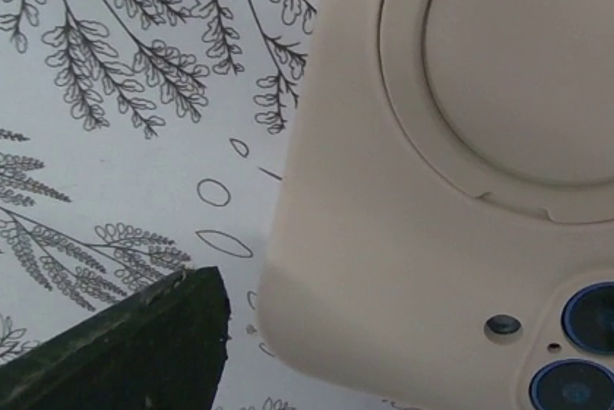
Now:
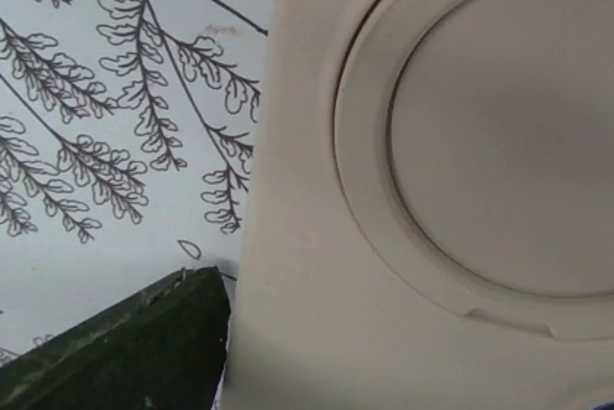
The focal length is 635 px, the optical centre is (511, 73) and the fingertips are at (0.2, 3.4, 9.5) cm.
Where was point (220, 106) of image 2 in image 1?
[277, 17]
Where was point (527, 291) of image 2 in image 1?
[531, 177]
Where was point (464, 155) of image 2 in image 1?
[485, 54]
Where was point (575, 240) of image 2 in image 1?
[573, 132]
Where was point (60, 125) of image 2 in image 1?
[139, 30]
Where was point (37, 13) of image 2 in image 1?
out of view
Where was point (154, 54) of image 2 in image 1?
out of view
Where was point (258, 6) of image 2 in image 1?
out of view
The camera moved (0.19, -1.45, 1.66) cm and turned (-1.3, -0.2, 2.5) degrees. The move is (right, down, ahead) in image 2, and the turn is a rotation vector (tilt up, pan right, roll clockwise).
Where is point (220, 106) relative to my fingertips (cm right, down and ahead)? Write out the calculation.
Match in image 1: (277, 17)
Lens distortion: small
With the camera's turn undone = (277, 17) rotated by (1.3, 0.2, -2.5) degrees = (276, 13)
Parallax in y = 13 - 106 = -93 px
Pixels from centre = 13 - 73 = -60 px
Depth = (focal length * move down - pixels from centre * move ahead) / parallax = (635 * (-1.45) - (-60) * 1.66) / (-93) = (-920.75 - (-99.6)) / (-93) = -821.15 / (-93) = 8.8 cm
Right of the camera = (x - centre x) * depth / focal length = (220 - 511) * 8.8 / 635 = -4.0 cm
Down from the camera = (y - centre y) * depth / focal length = (106 - 73) * 8.8 / 635 = 0.5 cm
From the fingertips = (right, down, depth) - fingertips = (-4.0, 0.5, 8.8) - (0.2, 3.4, 9.5) = (-4.2, -2.9, -0.7) cm
Is that point where the fingertips would close? no
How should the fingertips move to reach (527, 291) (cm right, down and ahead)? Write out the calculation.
Match in image 1: (531, 177)
Lens distortion: small
With the camera's turn undone = (531, 177) rotated by (1.3, 0.2, -2.5) degrees = (537, 161)
Parallax in y = 161 - 291 = -130 px
Pixels from centre = 161 - 73 = 88 px
Depth = (focal length * move down - pixels from centre * move ahead) / parallax = (635 * (-1.45) - 88 * 1.66) / (-130) = (-920.75 - 146.08) / (-130) = -1066.83 / (-130) = 8.2 cm
Right of the camera = (x - centre x) * depth / focal length = (527 - 511) * 8.2 / 635 = 0.2 cm
Down from the camera = (y - centre y) * depth / focal length = (291 - 73) * 8.2 / 635 = 2.8 cm
From the fingertips = (right, down, depth) - fingertips = (0.2, 2.8, 8.2) - (0.2, 3.4, 9.5) = (0.0, -0.6, -1.3) cm
Is that point where the fingertips would close? maybe
